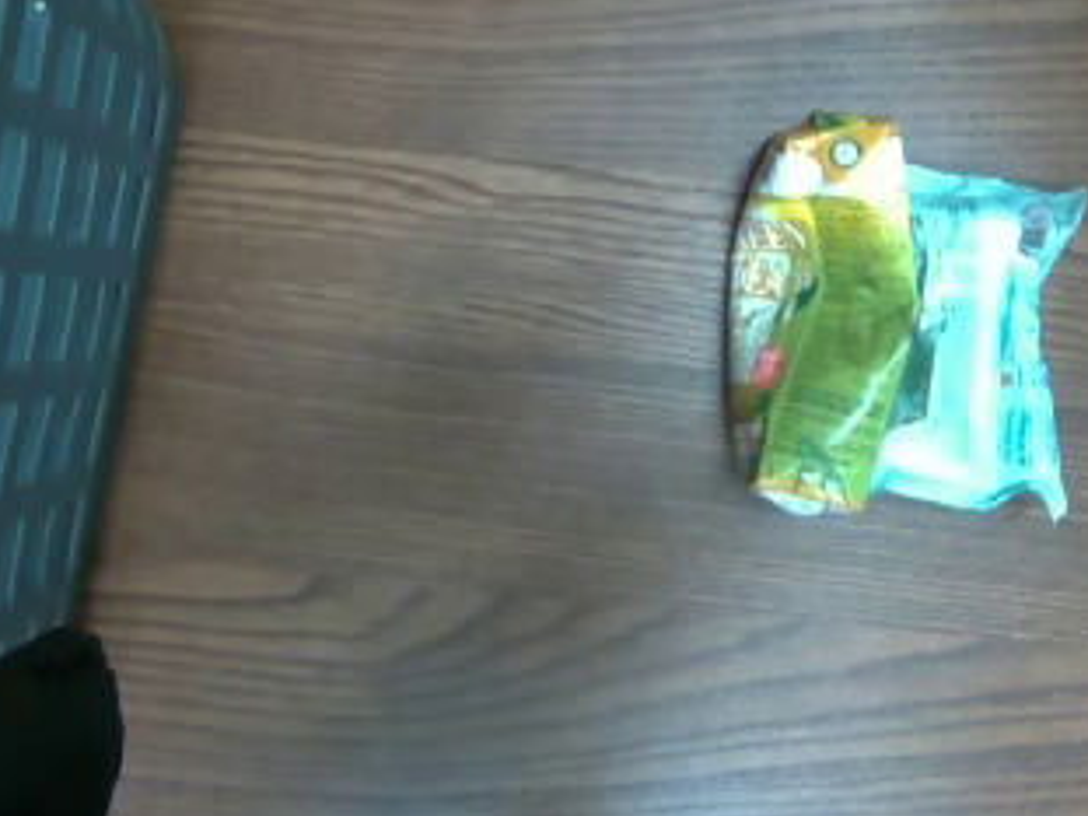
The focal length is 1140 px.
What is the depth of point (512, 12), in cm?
43.9
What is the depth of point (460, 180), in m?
0.435
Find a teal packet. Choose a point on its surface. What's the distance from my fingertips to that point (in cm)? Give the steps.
Where the fingertips would meet: pixel (681, 696), depth ≈ 9.5 cm
Teal packet: pixel (974, 446), depth ≈ 40.1 cm
Ahead = object depth - fingertip depth = 40.1 - 9.5 = 30.6 cm
Right of the fingertips ≈ 10.0 cm
Down from the fingertips ≈ 2.0 cm
Distance = √(ahead² + right² + down²) = √(30.6² + 10.0² + 2.0²) = 32.3 cm
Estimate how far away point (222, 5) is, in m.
0.436
